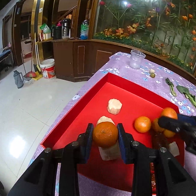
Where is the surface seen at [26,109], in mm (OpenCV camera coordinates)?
(-1056, 158, 1053)

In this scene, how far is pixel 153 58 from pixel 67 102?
1350mm

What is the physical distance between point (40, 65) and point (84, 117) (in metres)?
1.833

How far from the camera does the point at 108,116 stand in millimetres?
185

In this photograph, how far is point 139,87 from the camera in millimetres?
230

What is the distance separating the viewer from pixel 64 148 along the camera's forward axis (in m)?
0.071

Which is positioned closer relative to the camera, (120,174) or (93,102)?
(120,174)

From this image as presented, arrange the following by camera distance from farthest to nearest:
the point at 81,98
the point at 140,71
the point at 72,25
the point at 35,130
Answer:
the point at 72,25 > the point at 35,130 > the point at 140,71 > the point at 81,98

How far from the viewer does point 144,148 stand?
0.065 m

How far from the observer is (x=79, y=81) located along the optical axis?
1602 millimetres

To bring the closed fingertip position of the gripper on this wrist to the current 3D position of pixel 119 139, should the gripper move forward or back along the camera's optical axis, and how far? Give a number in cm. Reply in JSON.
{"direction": "back", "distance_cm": 3.4}

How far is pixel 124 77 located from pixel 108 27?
1.173 metres

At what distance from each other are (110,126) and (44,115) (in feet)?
3.865

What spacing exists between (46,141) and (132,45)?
1.374 metres

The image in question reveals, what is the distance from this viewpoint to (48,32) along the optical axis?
1122 mm

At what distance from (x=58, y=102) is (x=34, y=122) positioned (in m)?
0.440

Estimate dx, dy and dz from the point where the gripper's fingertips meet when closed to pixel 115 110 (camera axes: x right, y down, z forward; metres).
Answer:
(0.025, -0.016, 0.052)

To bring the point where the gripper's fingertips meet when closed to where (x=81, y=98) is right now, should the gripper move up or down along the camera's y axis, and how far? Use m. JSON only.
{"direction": "up", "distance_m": 0.038}

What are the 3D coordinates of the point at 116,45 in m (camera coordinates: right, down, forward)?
(0.242, -0.728, 1.114)

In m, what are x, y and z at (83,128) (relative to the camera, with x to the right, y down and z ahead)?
(-0.027, 0.054, 0.157)

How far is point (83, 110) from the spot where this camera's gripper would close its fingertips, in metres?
0.070

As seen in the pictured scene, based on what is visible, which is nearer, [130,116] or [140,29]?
[130,116]

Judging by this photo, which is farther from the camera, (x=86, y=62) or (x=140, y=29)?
(x=86, y=62)

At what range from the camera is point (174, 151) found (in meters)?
0.107

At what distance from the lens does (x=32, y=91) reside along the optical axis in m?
1.336

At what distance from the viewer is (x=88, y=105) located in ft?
0.643

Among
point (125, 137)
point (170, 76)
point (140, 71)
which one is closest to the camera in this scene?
point (125, 137)
